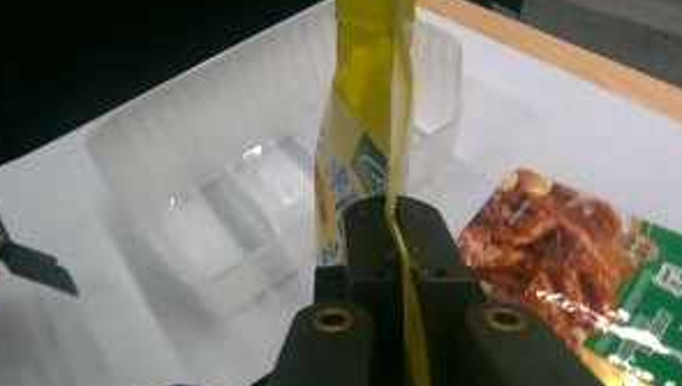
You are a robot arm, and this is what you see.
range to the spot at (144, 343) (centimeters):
32.7
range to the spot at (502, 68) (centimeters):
45.4
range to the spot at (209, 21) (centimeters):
137.1
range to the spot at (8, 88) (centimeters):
114.8
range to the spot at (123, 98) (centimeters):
134.6
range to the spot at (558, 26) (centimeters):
160.0
